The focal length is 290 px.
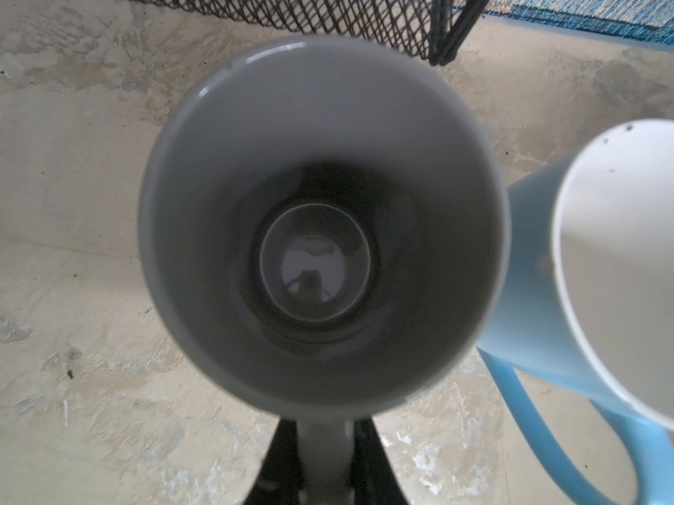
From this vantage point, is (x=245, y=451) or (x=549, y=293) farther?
(x=245, y=451)

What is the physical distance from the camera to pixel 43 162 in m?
0.165

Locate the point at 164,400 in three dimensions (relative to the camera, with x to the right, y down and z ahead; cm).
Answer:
(-9.3, 7.5, 15.6)

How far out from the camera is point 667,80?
225mm

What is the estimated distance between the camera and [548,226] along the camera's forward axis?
8.0 centimetres

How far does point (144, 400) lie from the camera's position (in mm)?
155

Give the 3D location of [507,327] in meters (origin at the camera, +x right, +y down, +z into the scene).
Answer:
(0.059, 0.024, 0.101)

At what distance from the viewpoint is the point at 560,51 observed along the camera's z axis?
0.218 meters

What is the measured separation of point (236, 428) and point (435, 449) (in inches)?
4.43

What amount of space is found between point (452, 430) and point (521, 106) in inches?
8.21

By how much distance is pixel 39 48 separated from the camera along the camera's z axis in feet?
0.568

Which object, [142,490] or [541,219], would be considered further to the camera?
[142,490]

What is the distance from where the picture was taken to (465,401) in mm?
174

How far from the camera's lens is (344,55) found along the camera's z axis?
0.069m

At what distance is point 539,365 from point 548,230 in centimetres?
4.6

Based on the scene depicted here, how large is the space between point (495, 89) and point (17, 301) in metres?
0.322

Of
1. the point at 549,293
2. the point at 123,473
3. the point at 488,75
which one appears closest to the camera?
the point at 549,293

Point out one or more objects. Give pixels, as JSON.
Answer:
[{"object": "grey mug", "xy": [323, 129]}]
